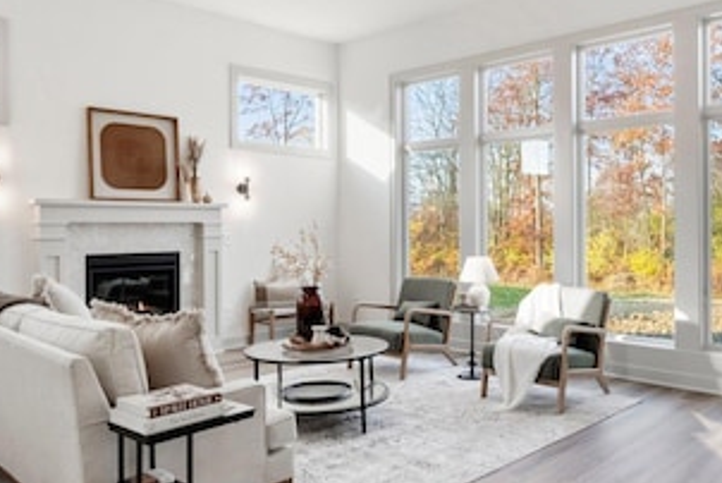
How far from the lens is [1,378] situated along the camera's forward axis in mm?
3123

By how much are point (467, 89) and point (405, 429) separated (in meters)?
3.76

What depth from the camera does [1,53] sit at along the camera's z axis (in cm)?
578

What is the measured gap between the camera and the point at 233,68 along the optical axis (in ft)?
23.6

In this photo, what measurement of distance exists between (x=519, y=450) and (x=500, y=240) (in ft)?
9.99

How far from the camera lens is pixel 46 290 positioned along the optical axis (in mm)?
3968

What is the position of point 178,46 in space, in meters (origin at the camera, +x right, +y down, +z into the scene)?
(-1.74, -1.90, 6.81)

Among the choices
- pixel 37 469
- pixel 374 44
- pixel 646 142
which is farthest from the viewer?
pixel 374 44

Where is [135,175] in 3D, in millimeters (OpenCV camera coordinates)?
(-2065, -612, 6529)

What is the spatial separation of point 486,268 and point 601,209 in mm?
1134

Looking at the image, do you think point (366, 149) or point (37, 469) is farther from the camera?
point (366, 149)

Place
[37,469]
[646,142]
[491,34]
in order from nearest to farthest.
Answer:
[37,469]
[646,142]
[491,34]

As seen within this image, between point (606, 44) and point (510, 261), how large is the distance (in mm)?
2156

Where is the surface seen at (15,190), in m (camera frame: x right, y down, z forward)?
(-2.81, -0.42, 5.87)

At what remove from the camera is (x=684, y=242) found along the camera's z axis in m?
5.05

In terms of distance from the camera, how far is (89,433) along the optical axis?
2.51 metres

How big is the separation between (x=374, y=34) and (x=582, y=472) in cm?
559

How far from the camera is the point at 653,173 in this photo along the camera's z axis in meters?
5.35

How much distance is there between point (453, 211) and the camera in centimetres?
701

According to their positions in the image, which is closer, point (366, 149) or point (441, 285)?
point (441, 285)

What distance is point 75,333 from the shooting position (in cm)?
273

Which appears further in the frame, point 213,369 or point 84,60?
point 84,60

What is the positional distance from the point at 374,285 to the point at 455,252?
3.68ft
